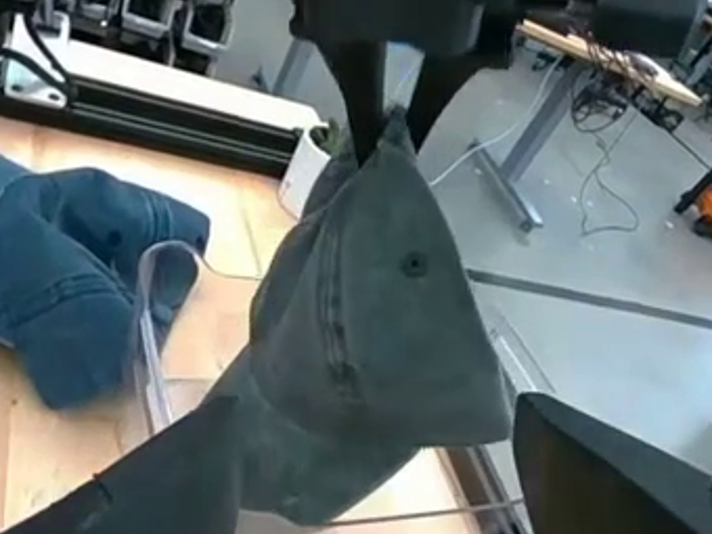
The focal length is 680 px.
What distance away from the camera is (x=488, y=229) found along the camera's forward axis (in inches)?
113.85

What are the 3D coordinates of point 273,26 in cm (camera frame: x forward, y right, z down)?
(339.4, -41.6, -118.7)

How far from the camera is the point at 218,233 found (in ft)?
1.90

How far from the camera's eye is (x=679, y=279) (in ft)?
11.05

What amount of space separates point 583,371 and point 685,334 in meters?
0.86

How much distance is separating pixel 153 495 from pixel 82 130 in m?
0.59

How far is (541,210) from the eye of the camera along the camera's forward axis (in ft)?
10.78

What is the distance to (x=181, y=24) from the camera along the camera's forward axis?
2109 mm

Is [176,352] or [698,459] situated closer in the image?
[176,352]

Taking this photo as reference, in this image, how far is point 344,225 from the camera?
0.847 feet

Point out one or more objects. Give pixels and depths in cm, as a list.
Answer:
- hanging hat (367, 323): 26.4 cm

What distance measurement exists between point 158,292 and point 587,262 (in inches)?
112.02

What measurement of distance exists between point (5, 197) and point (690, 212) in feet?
14.39

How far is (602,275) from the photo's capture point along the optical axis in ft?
9.92

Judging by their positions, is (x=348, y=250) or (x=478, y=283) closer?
(x=348, y=250)

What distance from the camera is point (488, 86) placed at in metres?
4.36

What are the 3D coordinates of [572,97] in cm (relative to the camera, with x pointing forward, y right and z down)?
(307.4, 93.9, -73.7)

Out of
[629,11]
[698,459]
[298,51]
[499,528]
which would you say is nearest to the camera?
[629,11]
